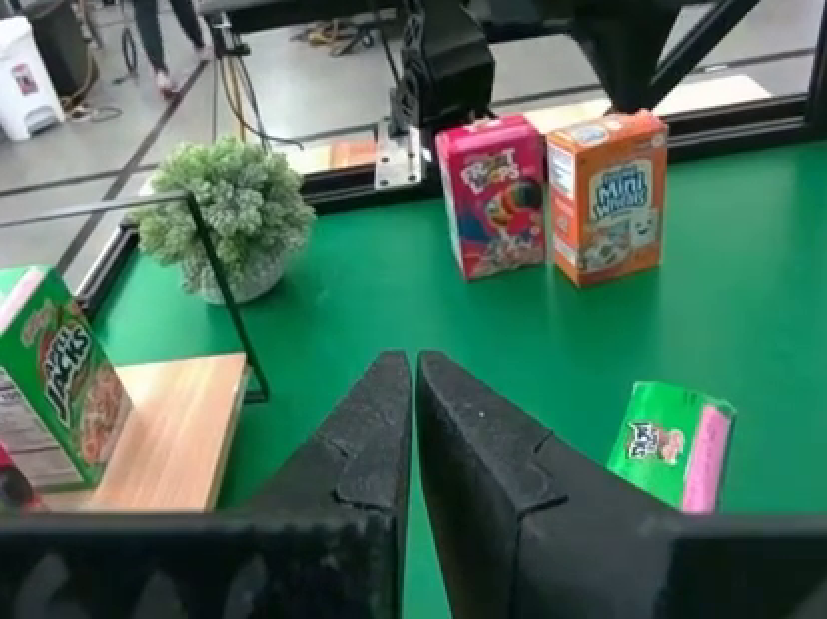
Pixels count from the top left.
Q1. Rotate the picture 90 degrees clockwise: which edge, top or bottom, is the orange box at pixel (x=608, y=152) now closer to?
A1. bottom

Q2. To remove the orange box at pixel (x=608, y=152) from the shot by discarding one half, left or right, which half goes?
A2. right

